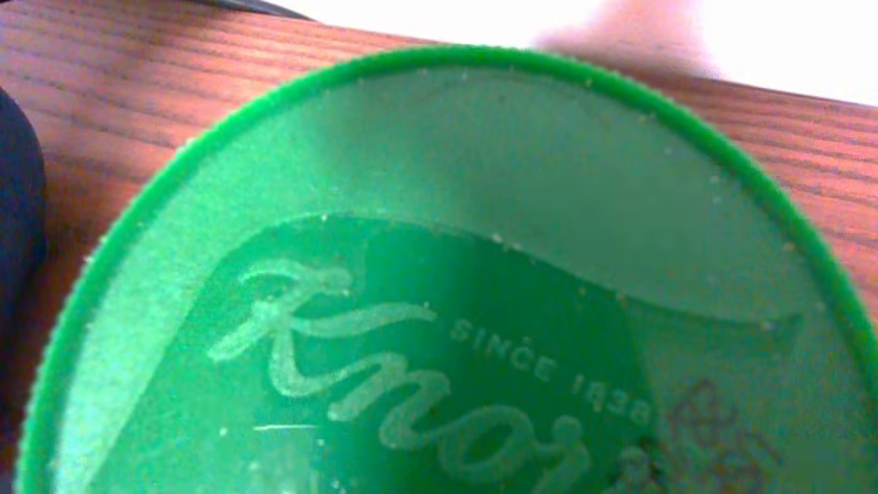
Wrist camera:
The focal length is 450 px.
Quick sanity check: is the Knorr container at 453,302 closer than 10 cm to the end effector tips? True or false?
true
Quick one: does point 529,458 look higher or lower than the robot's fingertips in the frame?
lower
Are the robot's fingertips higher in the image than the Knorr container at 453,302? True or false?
false
